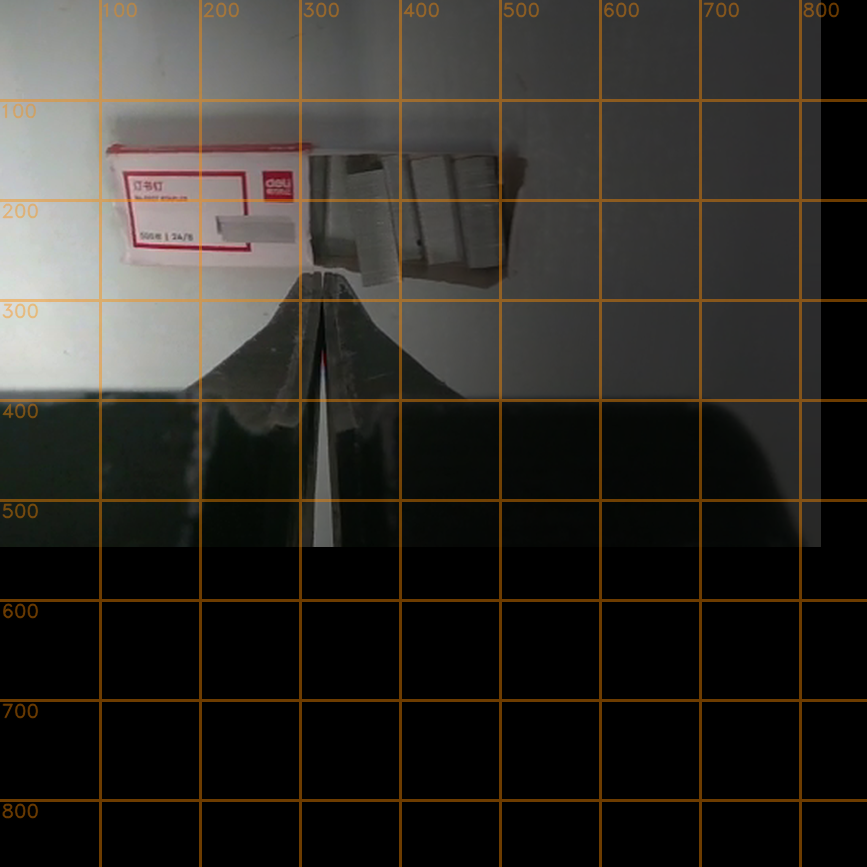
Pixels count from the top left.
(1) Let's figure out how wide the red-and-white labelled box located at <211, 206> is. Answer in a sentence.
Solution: Measured across, the red-and-white labelled box located at <211, 206> comes to 3.8 centimeters.
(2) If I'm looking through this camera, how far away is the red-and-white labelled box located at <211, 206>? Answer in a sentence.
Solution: Measured from the camera, the red-and-white labelled box located at <211, 206> is 19.5 centimeters away.
